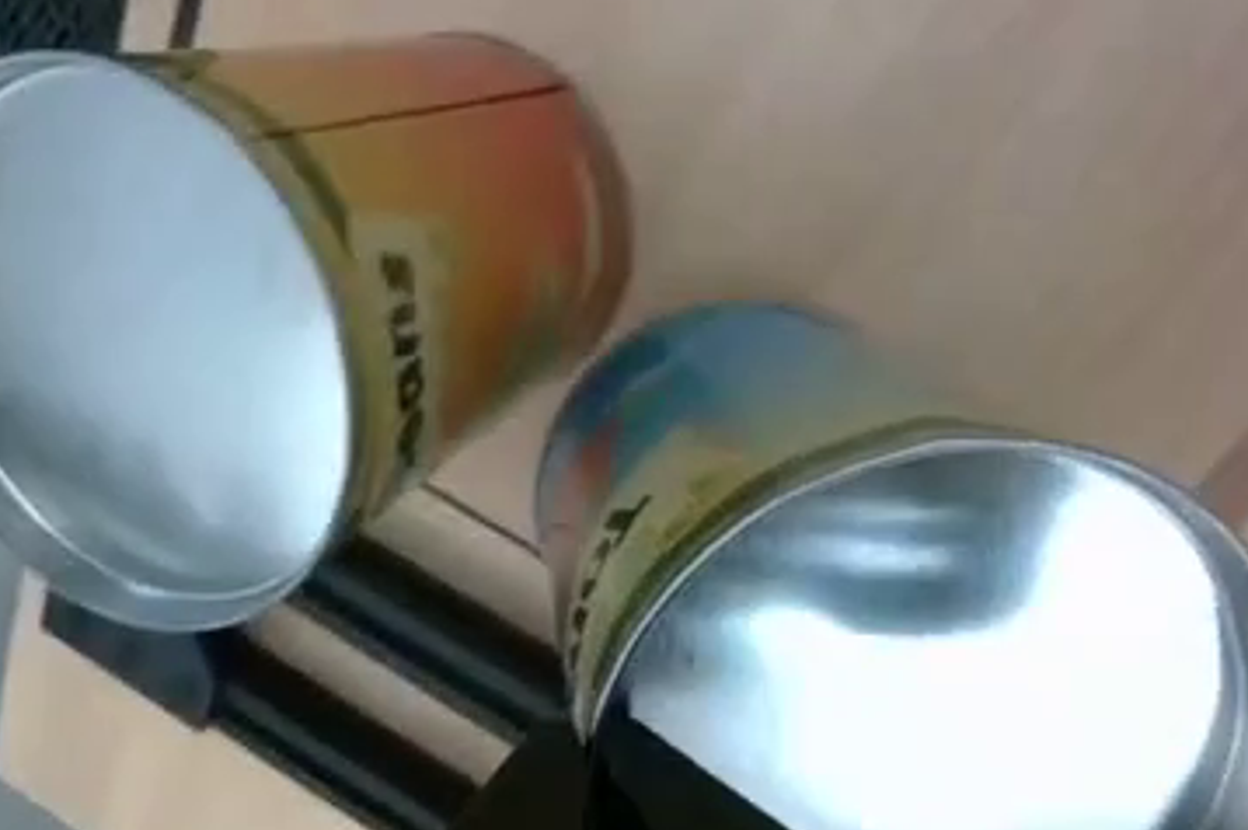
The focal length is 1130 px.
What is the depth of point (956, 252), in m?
0.18
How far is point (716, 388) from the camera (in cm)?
13.7
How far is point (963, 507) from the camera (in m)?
0.12
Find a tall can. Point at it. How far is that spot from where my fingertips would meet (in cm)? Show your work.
Where the fingertips would meet: pixel (585, 774), depth ≈ 11.0 cm
Tall can: pixel (242, 256), depth ≈ 11.8 cm
Forward = object depth − fingertip depth = 11.8 − 11.0 = 0.8 cm
Right of the fingertips ≈ -3.5 cm
Down from the fingertips ≈ -5.3 cm
Total distance = √(forward² + right² + down²) = √(0.8² + (-3.5)² + (-5.3)²) = 6.4 cm
